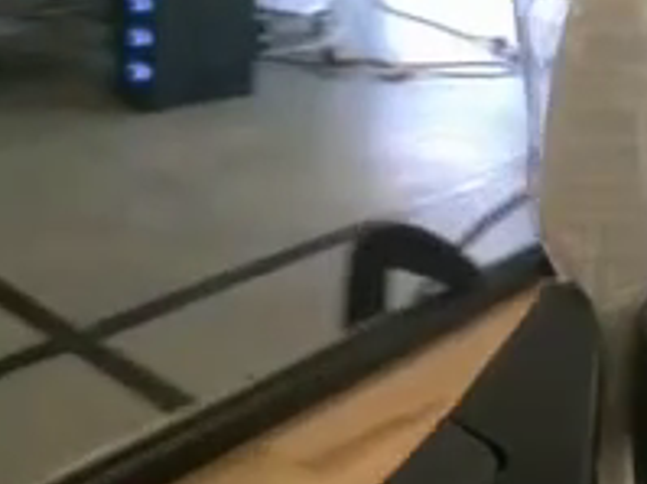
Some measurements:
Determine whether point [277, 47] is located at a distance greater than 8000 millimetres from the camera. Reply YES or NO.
NO

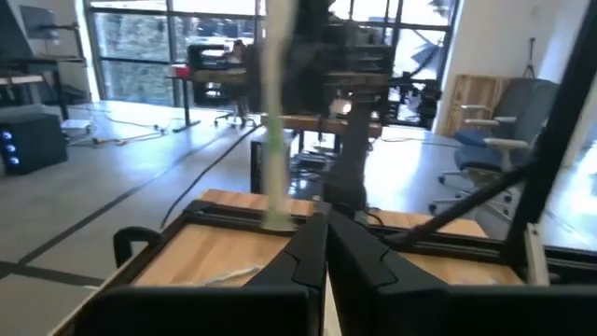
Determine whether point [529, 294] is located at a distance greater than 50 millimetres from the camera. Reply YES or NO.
NO

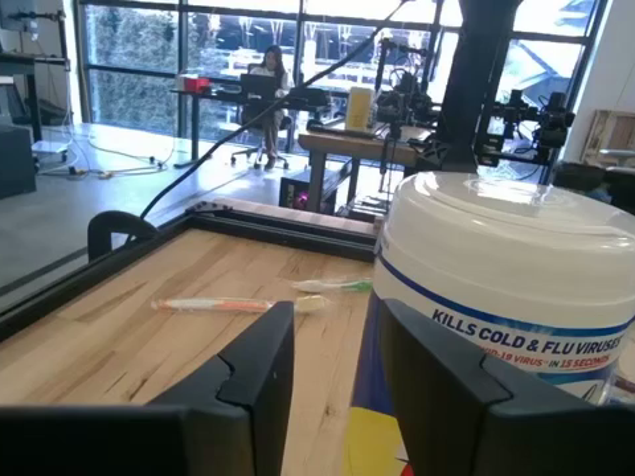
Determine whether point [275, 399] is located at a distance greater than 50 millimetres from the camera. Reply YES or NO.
YES

